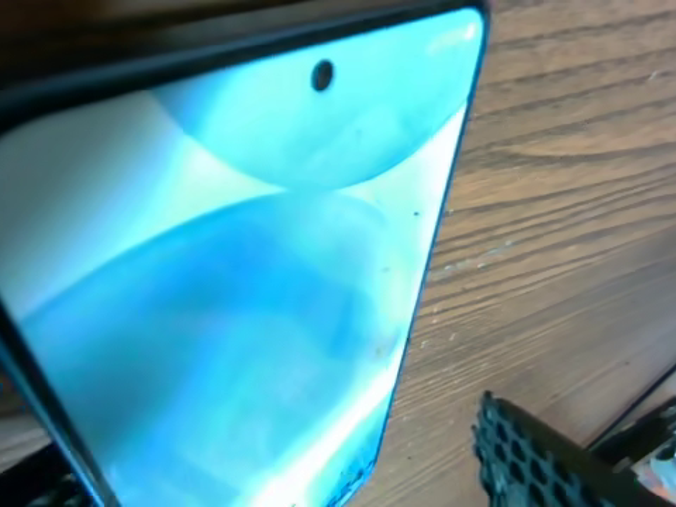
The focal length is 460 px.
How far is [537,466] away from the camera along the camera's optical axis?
3.06 inches

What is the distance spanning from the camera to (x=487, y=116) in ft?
0.310

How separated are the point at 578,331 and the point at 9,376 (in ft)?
0.698

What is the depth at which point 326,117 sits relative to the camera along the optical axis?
60mm

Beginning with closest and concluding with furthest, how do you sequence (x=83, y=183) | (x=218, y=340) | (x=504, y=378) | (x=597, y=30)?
(x=83, y=183) < (x=218, y=340) < (x=597, y=30) < (x=504, y=378)

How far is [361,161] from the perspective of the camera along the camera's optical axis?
6.9cm

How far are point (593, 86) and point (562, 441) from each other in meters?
0.079

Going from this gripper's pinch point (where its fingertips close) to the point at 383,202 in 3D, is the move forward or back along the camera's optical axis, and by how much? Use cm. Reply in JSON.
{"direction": "back", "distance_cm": 1.7}

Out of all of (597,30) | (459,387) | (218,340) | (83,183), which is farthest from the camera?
(459,387)

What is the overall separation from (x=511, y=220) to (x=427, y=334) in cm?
4.1

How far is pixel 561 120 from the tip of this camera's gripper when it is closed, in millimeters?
87

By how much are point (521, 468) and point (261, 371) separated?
0.050m

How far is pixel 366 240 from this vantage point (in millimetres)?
80

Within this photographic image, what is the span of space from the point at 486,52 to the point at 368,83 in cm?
3.5

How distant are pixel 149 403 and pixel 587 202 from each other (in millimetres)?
131

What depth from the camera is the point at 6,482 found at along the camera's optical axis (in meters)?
0.057

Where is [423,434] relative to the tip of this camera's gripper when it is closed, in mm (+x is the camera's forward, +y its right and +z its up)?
(96, 40, -41)

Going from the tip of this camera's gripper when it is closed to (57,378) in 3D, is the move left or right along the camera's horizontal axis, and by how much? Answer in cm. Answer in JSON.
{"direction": "left", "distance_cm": 3.1}

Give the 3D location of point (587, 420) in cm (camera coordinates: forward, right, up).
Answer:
(35.6, 19.1, -12.8)

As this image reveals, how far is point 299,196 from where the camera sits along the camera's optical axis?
0.065 meters

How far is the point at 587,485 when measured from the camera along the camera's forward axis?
64mm

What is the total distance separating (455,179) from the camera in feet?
0.333

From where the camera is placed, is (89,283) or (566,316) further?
(566,316)

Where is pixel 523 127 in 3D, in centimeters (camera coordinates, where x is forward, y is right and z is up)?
(10.2, 4.1, 2.8)

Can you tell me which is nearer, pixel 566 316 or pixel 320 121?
pixel 320 121

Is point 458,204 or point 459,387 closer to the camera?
point 458,204

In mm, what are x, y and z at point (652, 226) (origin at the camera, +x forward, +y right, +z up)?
(176, 119, 10)
